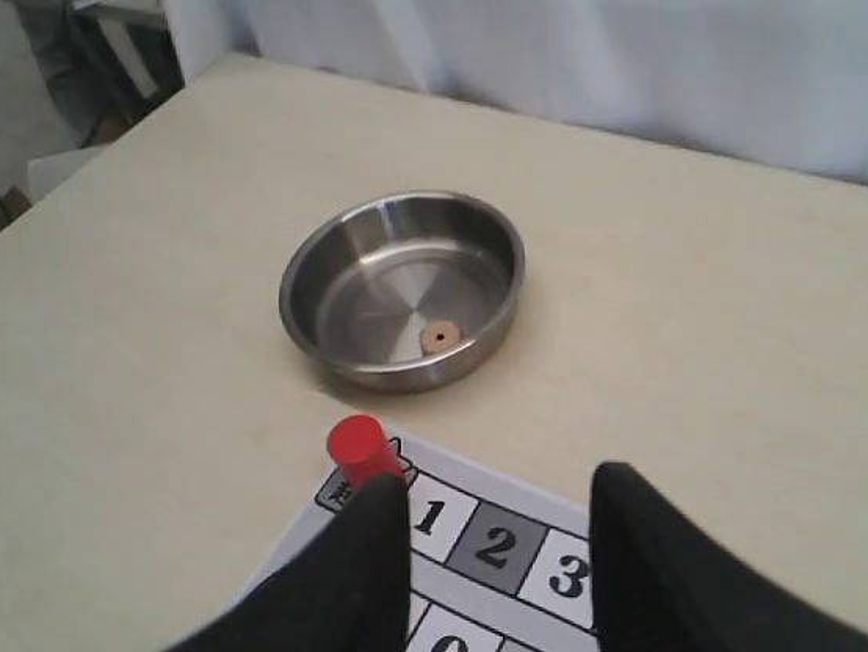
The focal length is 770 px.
- With the gripper opened to 30cm, will the bowl fit between the fingers?
(A) Yes (B) No
- (A)
- Depth of the bowl from the viewer?
(A) 59.4cm (B) 38.1cm
- (A)
